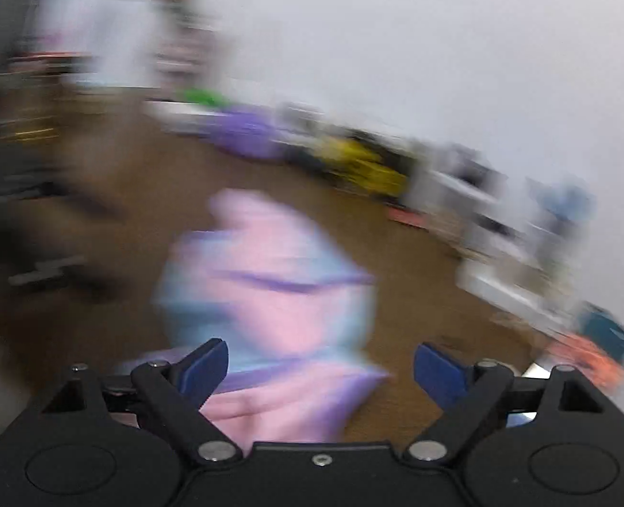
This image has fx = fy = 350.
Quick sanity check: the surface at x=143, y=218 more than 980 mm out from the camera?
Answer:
No.
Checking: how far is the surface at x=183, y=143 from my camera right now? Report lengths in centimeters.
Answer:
I'd estimate 65.9 cm.
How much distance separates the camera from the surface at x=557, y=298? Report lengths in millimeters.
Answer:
That's 503 mm.
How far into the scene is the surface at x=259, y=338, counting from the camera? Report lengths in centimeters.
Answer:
About 31.0 cm.
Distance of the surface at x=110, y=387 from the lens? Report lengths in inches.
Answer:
Around 3.0 in.
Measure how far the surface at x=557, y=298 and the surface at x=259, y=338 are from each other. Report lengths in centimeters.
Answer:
It's about 50.0 cm.
